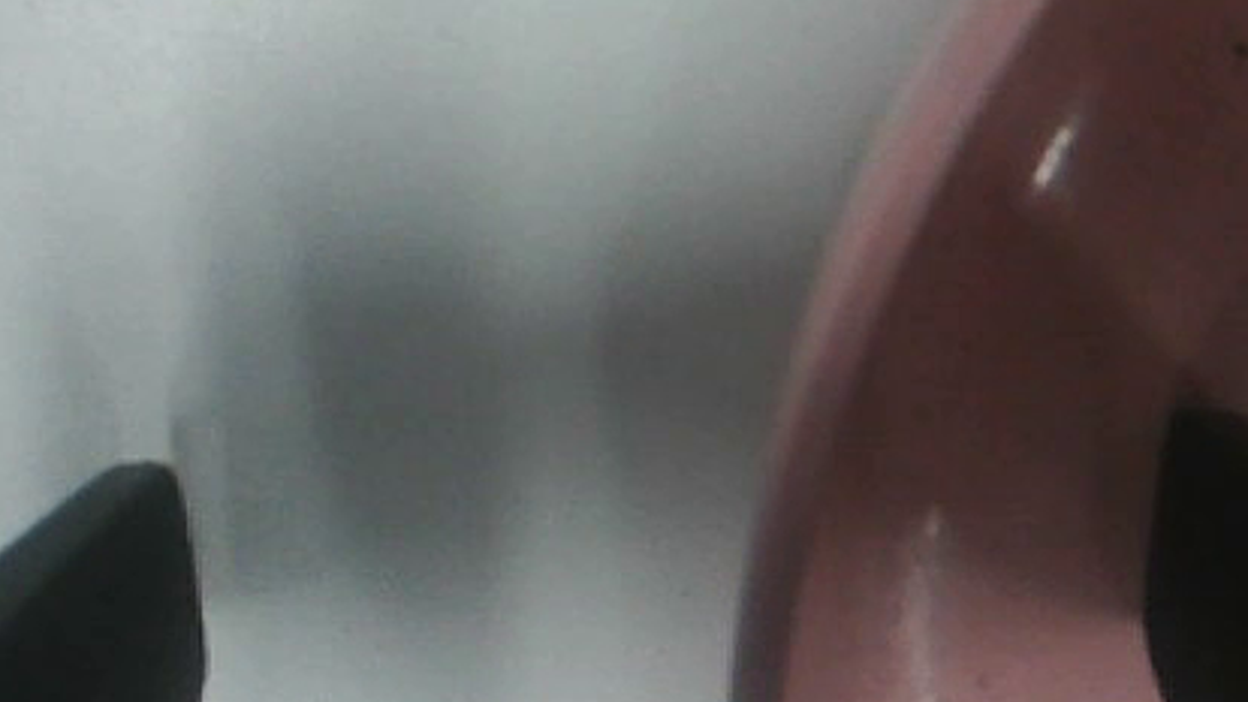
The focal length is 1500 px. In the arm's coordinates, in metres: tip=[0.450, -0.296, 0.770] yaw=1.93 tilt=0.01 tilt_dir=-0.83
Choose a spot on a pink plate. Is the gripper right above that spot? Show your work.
Pink plate: pixel (890, 363)
Going straight down, the gripper lands at: (703, 583)
Offset right in the image: about 0.014 m
Offset up in the image: about 0.023 m
Image right, in the arm's axes = (cos(yaw), sin(yaw)) = (cos(1.93), sin(1.93)) = (-0.352, 0.936)
Image up, in the arm's axes = (-sin(yaw), cos(yaw)) = (-0.936, -0.352)
Move = offset right * image right + offset up * image up = 0.014 * (-0.352, 0.936) + 0.023 * (-0.936, -0.352) = (-0.026, 0.005) m
Goal = tip + move = (0.450, -0.296) + (-0.026, 0.005) = (0.424, -0.291) m
Length of the move = sqrt((-0.026)^2 + 0.005^2) = 0.026 m
Lined up (within 0.02 m)? 0.026 >= 0.02, so no
